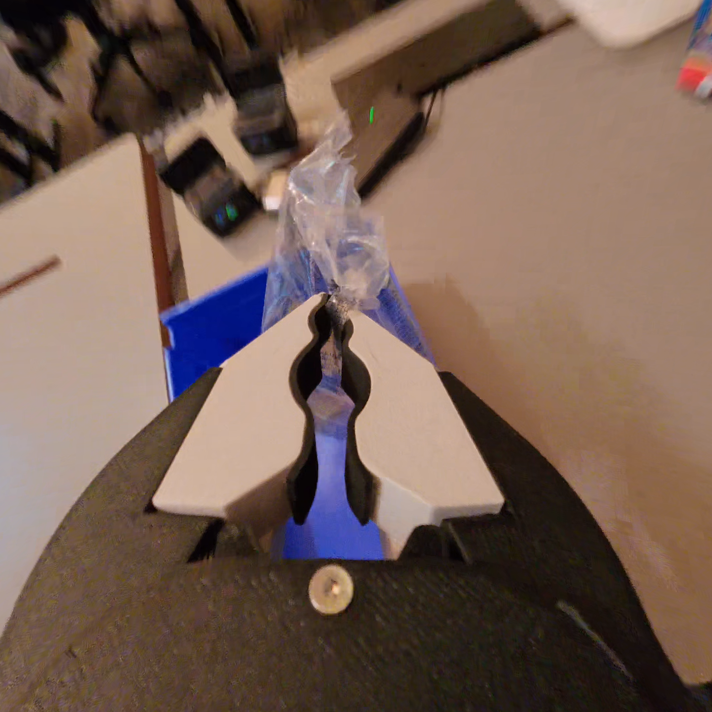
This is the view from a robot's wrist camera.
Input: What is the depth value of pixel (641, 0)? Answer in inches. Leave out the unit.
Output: 15.9
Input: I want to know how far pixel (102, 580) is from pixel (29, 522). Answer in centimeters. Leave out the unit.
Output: 49.8
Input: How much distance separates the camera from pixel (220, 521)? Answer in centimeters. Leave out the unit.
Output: 6.3
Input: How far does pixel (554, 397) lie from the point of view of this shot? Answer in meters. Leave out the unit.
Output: 0.333
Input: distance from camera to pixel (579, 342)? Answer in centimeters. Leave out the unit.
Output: 33.9
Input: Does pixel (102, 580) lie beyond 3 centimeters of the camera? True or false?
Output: True.
